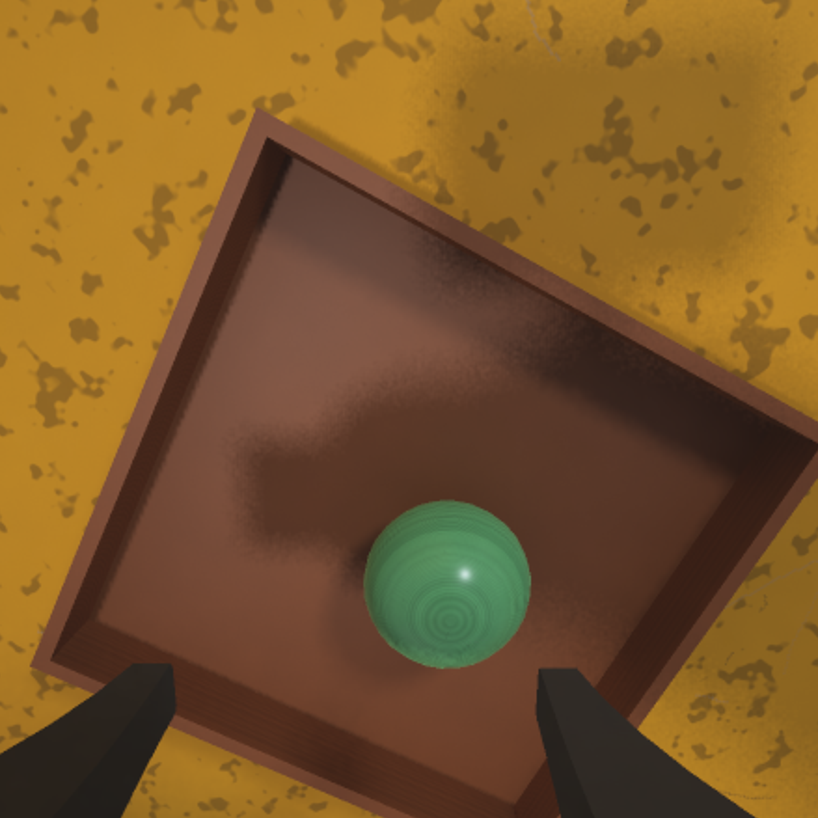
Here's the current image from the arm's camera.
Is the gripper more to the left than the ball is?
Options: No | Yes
Yes

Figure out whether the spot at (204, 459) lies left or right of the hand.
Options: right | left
left

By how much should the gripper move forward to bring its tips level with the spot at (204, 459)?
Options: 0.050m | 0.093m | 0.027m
0.093m

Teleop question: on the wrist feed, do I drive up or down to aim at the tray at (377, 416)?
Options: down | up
up

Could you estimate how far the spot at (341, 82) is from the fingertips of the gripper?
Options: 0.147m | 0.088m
0.147m

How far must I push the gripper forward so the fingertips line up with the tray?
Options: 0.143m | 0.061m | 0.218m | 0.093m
0.093m

